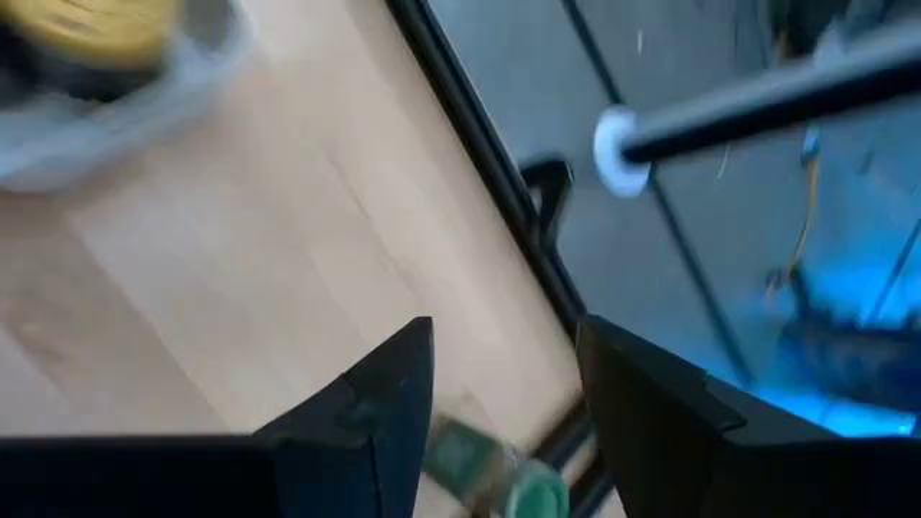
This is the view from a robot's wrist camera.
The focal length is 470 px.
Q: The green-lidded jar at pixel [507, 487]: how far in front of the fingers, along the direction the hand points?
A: approximately 3.9 in
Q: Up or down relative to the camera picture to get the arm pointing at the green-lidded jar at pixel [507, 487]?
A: down
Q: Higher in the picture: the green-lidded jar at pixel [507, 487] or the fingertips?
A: the fingertips
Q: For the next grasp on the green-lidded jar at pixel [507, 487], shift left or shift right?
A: right
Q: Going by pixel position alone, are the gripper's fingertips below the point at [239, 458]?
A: no
